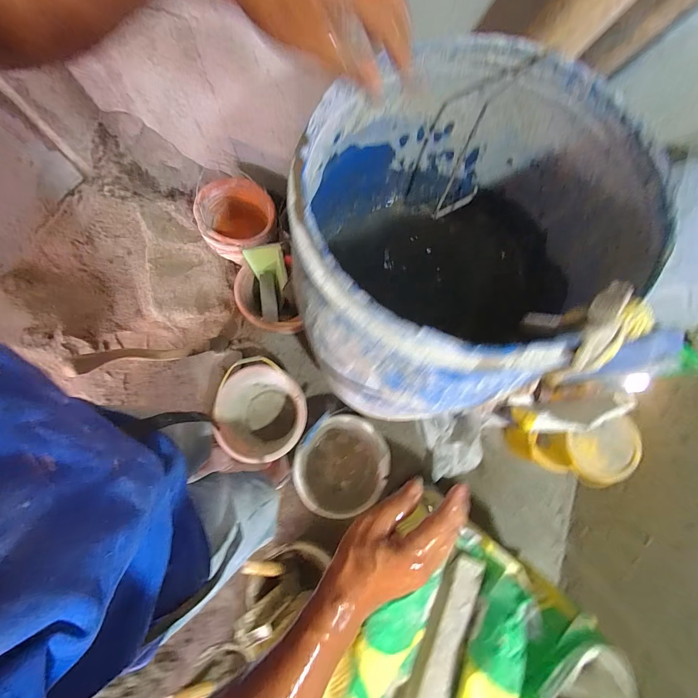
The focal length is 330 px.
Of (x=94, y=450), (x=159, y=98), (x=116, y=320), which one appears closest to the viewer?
(x=94, y=450)

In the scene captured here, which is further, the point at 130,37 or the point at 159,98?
the point at 159,98

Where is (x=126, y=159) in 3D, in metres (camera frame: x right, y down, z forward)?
(-0.851, -0.727, 1.276)

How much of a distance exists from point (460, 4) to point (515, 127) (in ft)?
1.056

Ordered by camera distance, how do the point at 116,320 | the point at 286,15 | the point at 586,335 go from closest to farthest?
the point at 286,15, the point at 586,335, the point at 116,320

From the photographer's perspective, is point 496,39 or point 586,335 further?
point 496,39

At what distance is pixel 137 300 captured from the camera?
4.034ft

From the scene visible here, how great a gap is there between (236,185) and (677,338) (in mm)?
1260

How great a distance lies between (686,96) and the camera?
602 mm

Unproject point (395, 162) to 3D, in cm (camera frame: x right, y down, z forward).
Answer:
(9.2, -36.7, 65.6)

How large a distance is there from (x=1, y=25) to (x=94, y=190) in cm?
132.1

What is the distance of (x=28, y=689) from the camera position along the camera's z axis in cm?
14.7

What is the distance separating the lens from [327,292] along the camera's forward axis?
0.365m

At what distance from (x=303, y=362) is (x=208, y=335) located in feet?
1.253

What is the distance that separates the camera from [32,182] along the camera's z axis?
44.40 inches

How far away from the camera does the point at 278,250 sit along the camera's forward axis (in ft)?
3.377

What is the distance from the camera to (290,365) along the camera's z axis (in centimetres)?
128.7

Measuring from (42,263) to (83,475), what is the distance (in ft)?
4.426

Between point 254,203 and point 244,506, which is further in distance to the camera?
point 254,203

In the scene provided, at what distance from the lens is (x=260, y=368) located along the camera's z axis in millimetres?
1075

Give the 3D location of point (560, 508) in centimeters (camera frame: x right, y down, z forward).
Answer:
(71.5, 54.1, 112.8)

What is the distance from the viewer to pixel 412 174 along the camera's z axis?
2.274ft

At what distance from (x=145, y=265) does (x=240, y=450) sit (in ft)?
2.568
